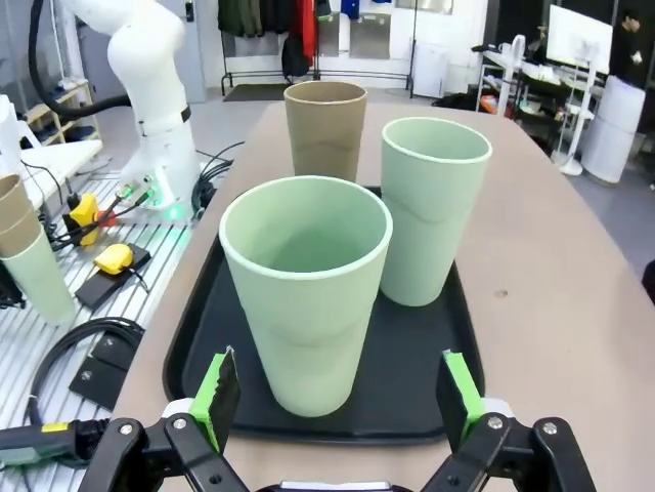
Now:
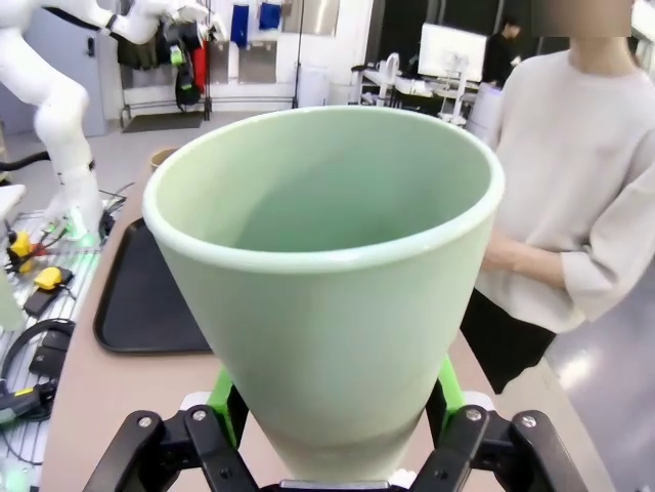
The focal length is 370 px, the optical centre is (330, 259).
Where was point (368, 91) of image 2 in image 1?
[490, 74]
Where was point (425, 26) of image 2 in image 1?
[553, 8]
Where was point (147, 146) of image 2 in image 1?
[251, 114]
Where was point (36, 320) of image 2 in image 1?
[89, 315]
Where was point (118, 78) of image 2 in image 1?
[219, 45]
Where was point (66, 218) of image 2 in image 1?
[147, 181]
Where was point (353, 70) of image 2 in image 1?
[473, 50]
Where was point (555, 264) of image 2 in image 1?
out of view
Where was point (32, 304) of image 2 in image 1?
[87, 293]
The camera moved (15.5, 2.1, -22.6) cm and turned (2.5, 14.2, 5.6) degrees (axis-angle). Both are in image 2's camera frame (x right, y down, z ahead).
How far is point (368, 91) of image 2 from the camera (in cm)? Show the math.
In image 1: (490, 74)
Lens distortion: too large to triangulate
Estimated depth ≈ 333.8 cm
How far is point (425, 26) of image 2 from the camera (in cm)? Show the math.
In image 1: (553, 8)
Lens distortion: too large to triangulate
Estimated depth ≈ 240.0 cm
